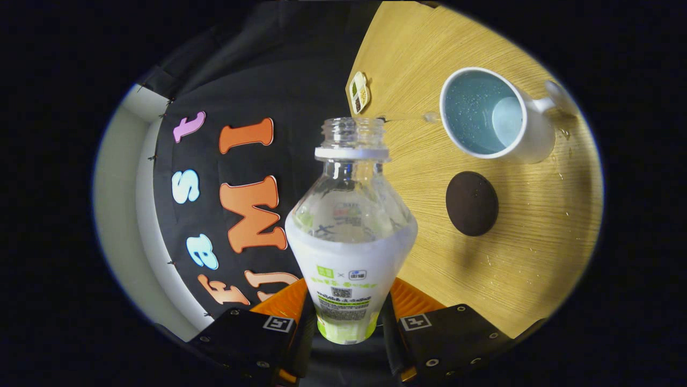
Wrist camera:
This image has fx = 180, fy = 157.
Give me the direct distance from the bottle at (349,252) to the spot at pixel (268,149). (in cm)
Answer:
77 cm.
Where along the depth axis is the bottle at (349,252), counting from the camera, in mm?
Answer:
64 mm.
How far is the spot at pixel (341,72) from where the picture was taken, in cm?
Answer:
69 cm.
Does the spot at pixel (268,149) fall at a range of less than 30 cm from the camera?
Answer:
No.
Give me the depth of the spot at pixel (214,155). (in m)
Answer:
0.65 m.
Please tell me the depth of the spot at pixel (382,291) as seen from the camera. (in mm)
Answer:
84 mm.
